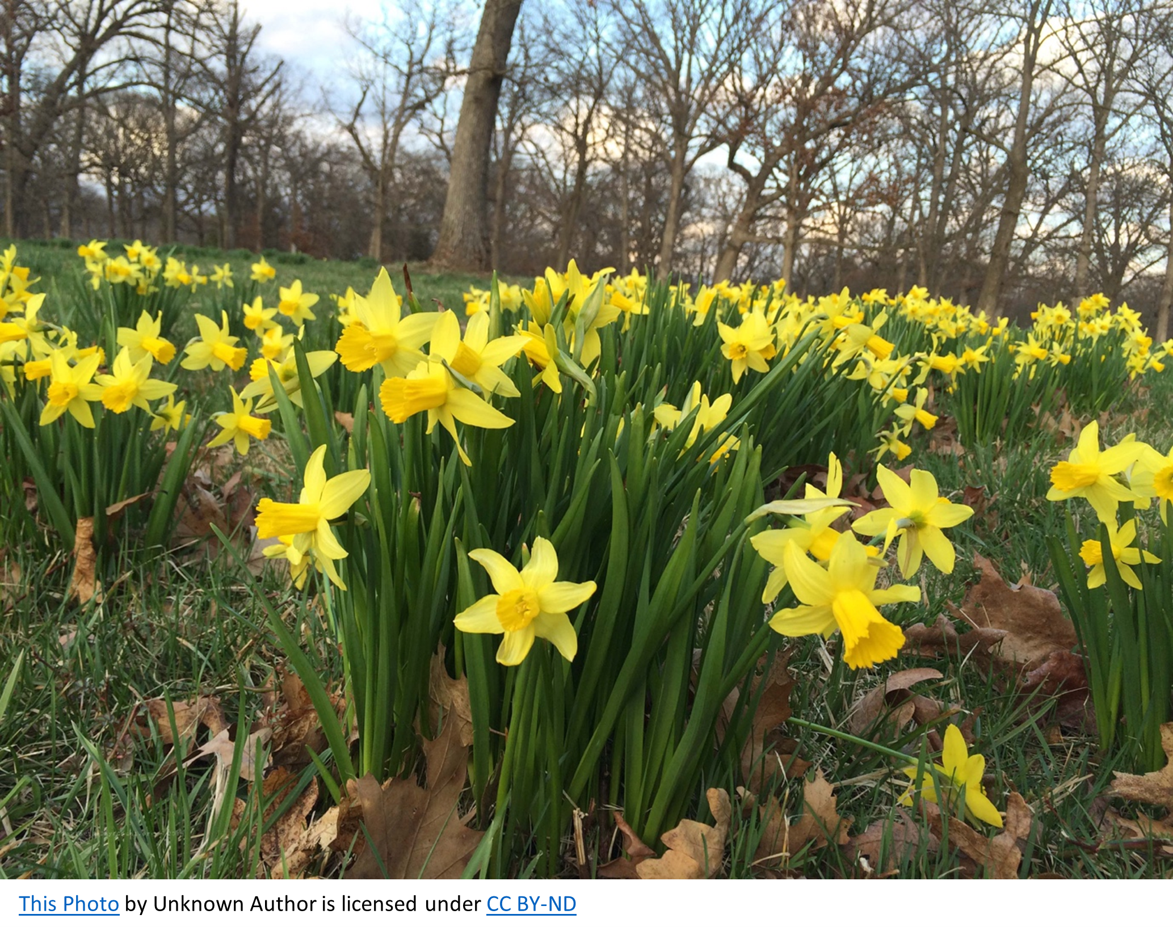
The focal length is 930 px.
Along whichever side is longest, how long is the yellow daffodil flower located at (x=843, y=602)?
7.3 centimetres.
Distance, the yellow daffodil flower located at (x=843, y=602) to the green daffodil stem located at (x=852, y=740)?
13.1 centimetres.
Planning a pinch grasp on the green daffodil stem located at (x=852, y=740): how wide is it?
0.4 centimetres.
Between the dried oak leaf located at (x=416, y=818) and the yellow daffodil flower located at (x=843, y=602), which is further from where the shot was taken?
The dried oak leaf.
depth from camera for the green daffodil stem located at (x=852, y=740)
54.3 centimetres.
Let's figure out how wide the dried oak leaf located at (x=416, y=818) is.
8.3 centimetres.
